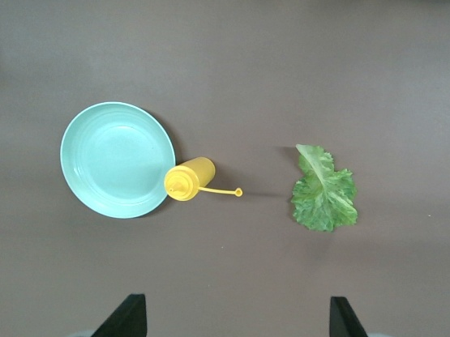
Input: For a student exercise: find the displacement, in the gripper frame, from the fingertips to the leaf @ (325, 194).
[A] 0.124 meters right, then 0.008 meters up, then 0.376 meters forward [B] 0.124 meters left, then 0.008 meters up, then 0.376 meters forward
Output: A
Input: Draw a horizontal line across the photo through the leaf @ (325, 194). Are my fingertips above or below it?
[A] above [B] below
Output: B
